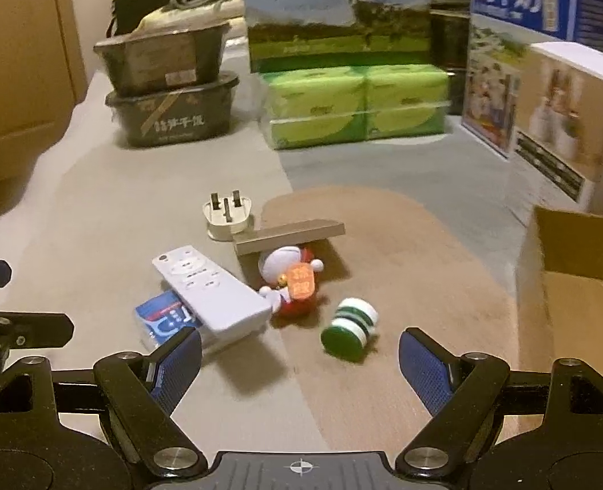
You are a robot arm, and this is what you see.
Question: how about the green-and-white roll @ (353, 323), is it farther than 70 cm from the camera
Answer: nope

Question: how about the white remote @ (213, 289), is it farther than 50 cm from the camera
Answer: nope

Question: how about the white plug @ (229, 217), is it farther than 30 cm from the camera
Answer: yep

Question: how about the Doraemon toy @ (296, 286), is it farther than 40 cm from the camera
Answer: nope

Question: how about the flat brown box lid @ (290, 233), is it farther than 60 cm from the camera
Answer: nope

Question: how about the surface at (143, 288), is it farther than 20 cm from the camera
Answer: yep

